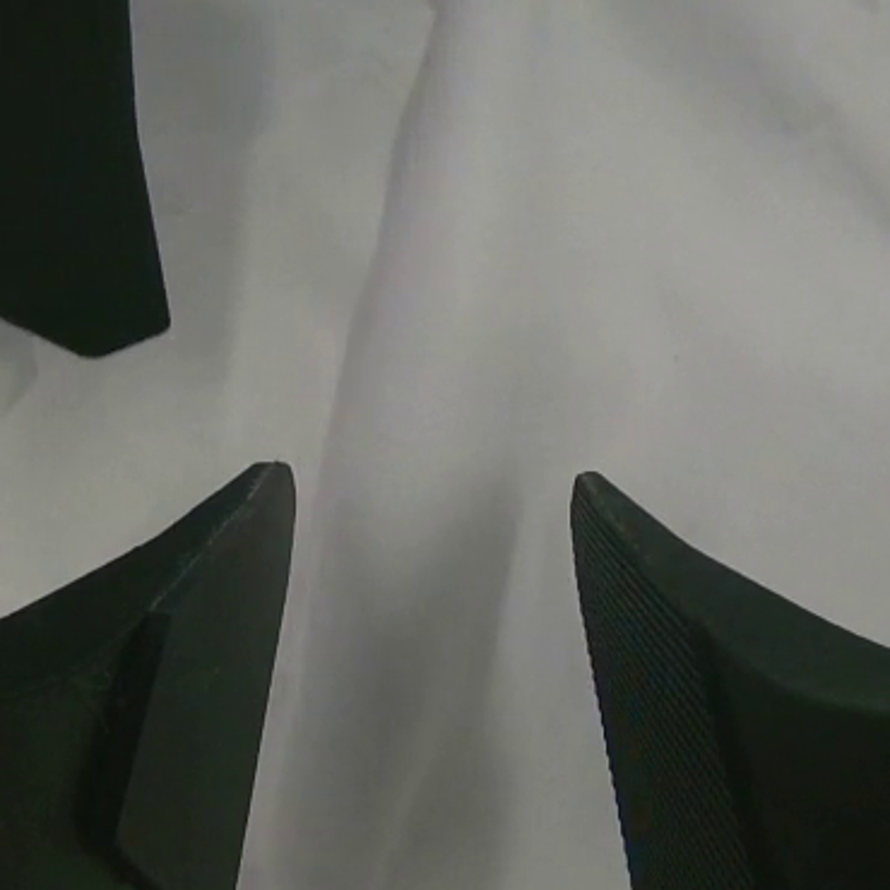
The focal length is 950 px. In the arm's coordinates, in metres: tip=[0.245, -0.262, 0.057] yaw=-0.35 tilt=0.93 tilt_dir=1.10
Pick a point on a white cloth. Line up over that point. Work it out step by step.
White cloth: pixel (669, 95)
Spot straight below the gripper: (392, 471)
Gap right in the picture ≈ 0.061 m
Gap up in the picture ≈ 0.083 m
Picture right, in the arm's axes = (cos(yaw), sin(yaw)) = (cos(-0.35), sin(-0.35)) = (0.939, -0.343)
Picture up, in the arm's axes = (-sin(yaw), cos(yaw)) = (0.343, 0.939)
Move = gap right × picture right + gap up × picture up = 0.061 × (0.939, -0.343) + 0.083 × (0.343, 0.939) = (0.086, 0.057) m
Target = tip + move = (0.245, -0.262) + (0.086, 0.057) = (0.331, -0.205) m
Distance to move = √(0.086² + 0.057²) = 0.103 m
Lined up before moving (within 0.02 m)? 0.103 ≥ 0.02, so no
